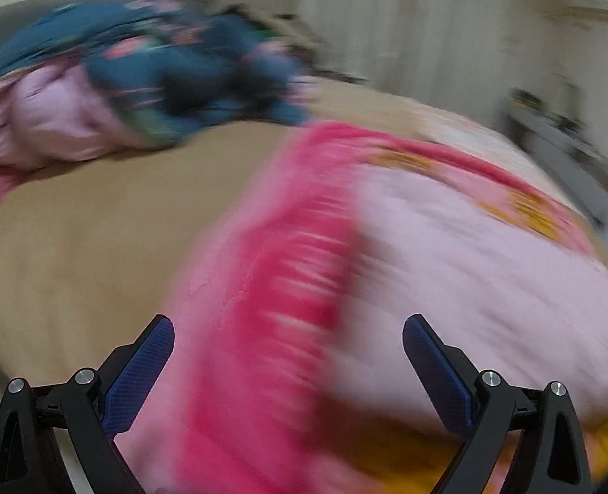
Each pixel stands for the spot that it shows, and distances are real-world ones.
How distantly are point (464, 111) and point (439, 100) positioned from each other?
0.302 metres

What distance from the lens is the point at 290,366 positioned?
0.220 meters

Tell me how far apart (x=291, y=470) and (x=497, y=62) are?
3.280 m

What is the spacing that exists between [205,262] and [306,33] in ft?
8.697

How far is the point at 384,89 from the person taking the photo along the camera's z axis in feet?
7.717

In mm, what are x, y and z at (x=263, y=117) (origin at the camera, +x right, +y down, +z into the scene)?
(-115, -381, 763)

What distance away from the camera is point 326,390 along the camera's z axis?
206 mm

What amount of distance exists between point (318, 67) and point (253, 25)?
0.939 m

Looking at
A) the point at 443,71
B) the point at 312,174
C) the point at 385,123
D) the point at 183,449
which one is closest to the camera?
the point at 183,449

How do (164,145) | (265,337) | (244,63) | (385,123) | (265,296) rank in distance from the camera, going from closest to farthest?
(265,337), (265,296), (164,145), (244,63), (385,123)

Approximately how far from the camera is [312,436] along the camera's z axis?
0.176 m

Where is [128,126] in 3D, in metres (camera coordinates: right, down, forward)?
(-0.379, -0.263, 0.487)

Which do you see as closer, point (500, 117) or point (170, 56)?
point (170, 56)

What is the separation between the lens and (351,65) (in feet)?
7.506

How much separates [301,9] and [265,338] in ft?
9.400

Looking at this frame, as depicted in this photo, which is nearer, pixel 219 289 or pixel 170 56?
pixel 219 289

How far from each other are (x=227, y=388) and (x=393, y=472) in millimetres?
150

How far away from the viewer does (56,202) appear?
1.188 ft

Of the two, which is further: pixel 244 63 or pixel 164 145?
pixel 244 63

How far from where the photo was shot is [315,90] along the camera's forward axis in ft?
3.873

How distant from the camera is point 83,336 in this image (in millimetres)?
208

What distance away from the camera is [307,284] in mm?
294

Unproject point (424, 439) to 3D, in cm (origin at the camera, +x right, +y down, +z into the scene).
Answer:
(10.3, 16.0, 17.8)
